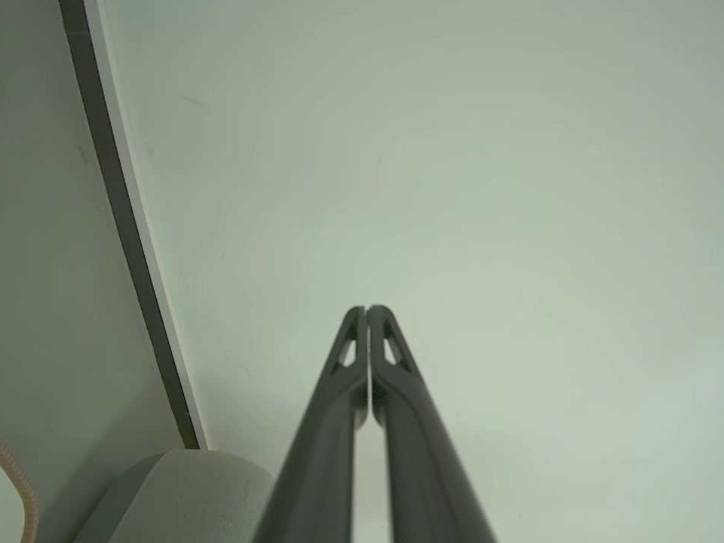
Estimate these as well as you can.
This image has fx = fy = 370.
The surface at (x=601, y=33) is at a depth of 21.4 in.
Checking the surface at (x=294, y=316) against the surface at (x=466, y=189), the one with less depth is the surface at (x=466, y=189).
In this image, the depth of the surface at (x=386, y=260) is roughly 27.9 in.
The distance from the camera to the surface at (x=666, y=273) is 27.1 in.
